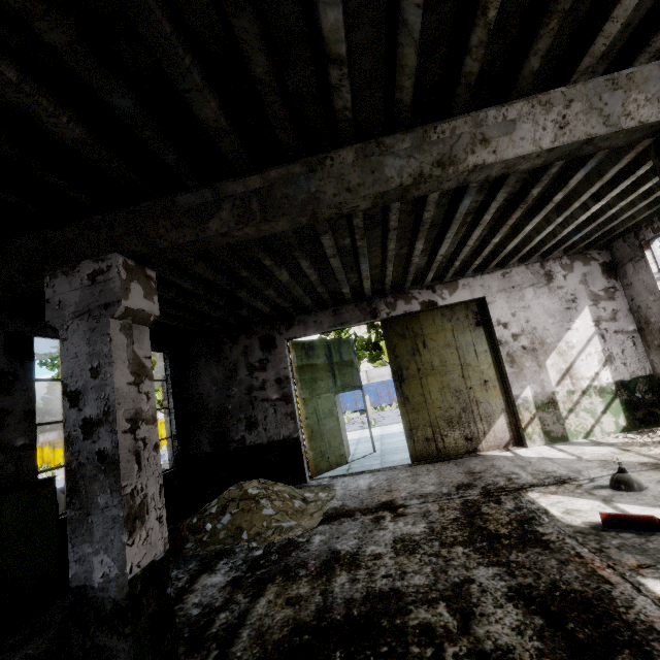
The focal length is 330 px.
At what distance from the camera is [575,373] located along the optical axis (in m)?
8.11

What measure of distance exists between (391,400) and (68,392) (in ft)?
87.5

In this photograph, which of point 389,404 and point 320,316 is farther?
point 389,404

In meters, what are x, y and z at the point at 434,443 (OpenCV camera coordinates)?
(2.73, 2.97, 8.61)

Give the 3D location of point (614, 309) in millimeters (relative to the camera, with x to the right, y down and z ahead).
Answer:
(7056, -499, 8195)

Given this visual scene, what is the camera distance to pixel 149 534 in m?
3.05

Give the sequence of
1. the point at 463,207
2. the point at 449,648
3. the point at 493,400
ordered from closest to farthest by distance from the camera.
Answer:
1. the point at 449,648
2. the point at 463,207
3. the point at 493,400

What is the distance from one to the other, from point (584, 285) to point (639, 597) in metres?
7.52

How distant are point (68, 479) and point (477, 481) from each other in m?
6.49

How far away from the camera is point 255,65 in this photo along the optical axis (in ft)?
7.47

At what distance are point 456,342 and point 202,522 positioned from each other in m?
7.21

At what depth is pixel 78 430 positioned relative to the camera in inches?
118

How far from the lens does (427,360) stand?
895 cm

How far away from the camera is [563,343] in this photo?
825cm

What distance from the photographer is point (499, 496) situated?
18.1 ft

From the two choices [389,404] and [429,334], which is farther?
[389,404]

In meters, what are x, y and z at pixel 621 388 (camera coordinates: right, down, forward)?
(6.99, 1.40, 7.92)

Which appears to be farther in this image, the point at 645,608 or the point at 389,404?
the point at 389,404

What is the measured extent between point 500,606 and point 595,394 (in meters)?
6.96

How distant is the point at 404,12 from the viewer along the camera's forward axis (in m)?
2.12

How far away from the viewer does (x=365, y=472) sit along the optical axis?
8594mm

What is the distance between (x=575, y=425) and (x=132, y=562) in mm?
9176

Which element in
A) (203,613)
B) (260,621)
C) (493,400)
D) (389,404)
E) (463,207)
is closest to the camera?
(260,621)
